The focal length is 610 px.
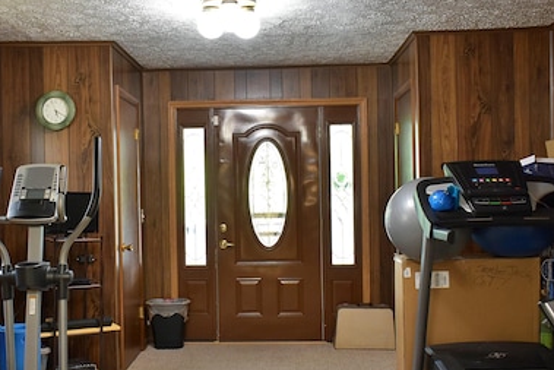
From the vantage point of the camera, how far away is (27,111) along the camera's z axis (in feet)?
14.3

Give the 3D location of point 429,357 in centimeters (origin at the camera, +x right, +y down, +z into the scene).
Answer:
(91, 104, 373)

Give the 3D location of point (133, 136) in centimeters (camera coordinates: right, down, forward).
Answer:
(-122, -41, 514)

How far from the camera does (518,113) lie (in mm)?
4521

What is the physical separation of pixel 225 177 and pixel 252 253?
2.40ft

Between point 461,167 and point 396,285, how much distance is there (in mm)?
986

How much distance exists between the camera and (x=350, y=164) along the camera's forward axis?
559cm

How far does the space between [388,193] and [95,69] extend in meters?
2.73

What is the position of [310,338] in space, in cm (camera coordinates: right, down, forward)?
(30, 139, 552)

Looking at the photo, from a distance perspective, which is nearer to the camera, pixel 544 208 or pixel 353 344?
pixel 544 208

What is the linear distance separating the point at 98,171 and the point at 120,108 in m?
2.07

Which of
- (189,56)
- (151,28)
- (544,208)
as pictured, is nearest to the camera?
(544,208)

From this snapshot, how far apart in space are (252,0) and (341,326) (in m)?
2.95

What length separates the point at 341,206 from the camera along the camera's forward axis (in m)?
5.58

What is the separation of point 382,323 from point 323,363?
0.71 metres

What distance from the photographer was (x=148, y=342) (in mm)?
5401

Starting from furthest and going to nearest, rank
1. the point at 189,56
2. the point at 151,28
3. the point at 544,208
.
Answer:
the point at 189,56 > the point at 151,28 > the point at 544,208

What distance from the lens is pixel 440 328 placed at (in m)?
3.85

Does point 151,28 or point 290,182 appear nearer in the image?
point 151,28

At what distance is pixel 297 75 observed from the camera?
554 cm

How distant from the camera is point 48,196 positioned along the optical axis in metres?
2.61

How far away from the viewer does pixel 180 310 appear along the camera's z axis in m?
5.30

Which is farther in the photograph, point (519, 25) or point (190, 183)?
point (190, 183)
